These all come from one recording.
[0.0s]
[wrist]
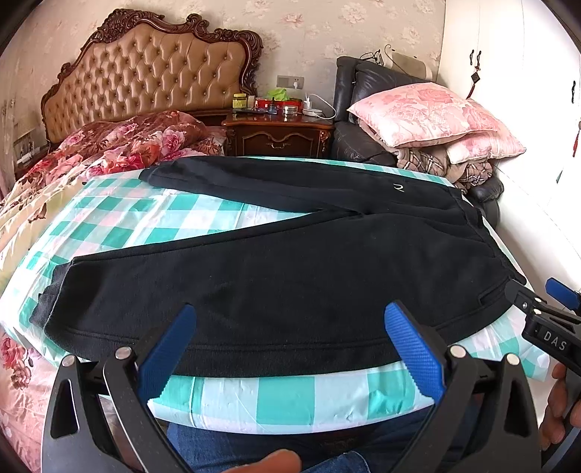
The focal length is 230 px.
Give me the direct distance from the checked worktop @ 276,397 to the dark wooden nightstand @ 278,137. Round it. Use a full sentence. As the crow flies, the checked worktop @ 276,397 to the dark wooden nightstand @ 278,137 is 46 inches.
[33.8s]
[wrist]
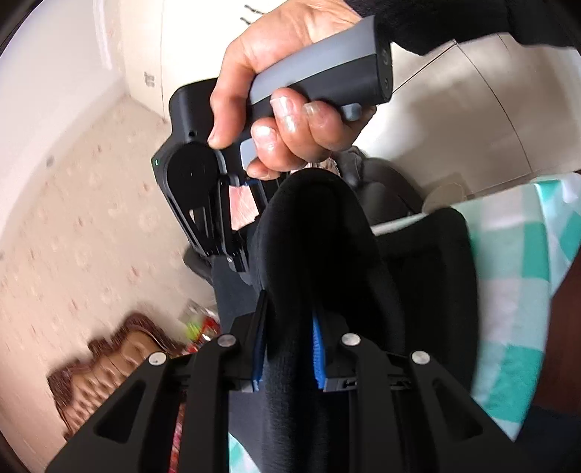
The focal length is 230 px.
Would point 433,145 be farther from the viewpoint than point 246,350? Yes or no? Yes
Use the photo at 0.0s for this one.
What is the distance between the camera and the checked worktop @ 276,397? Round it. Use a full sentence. In camera coordinates, the checked worktop @ 276,397 has a depth of 8 inches.
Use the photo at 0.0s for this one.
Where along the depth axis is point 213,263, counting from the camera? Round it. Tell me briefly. The distance between the lens and point 213,263 is 12 inches.
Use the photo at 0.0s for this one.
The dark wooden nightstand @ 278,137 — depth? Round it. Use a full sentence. From where the picture was taken, the dark wooden nightstand @ 278,137 is about 45 inches away.
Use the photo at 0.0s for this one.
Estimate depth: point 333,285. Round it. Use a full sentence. From the look of it, point 333,285 is 12 inches from the camera.
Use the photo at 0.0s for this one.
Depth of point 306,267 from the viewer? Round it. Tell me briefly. Point 306,267 appears at a camera distance of 12 inches.
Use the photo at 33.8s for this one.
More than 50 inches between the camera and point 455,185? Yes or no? No
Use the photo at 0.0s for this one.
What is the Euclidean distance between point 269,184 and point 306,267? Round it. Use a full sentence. Point 306,267 lies at a distance from point 269,184 of about 8 inches.
